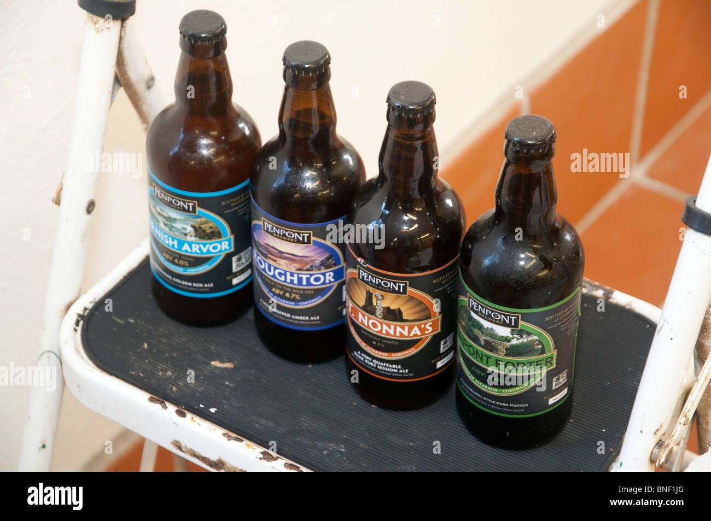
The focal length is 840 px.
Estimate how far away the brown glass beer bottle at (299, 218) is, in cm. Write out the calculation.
Endpoints: (322, 44), (283, 358)
Real size: about 29.5 cm
Size in the image = sqrt((322 - 283)^2 + (358 - 44)^2) = 316 px
Depth = focal length * real size / size in the image = 840 * 29.5 / 316 = 78.4 cm
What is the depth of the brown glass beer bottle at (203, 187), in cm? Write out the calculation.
Endpoints: (203, 9), (203, 326)
Real size: about 31.1 cm
Size in the image = 326 - 9 = 317 px
Depth = focal length * real size / size in the image = 840 * 31.1 / 317 = 82.4 cm
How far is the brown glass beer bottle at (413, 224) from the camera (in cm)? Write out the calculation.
Endpoints: (415, 80), (393, 409)
Real size: about 29.0 cm
Size in the image = sqrt((415 - 393)^2 + (409 - 80)^2) = 330 px
Depth = focal length * real size / size in the image = 840 * 29.0 / 330 = 73.8 cm
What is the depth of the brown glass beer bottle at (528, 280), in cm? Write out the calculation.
Endpoints: (528, 114), (513, 448)
Real size: about 28.1 cm
Size in the image = sqrt((528 - 513)^2 + (448 - 114)^2) = 334 px
Depth = focal length * real size / size in the image = 840 * 28.1 / 334 = 70.7 cm
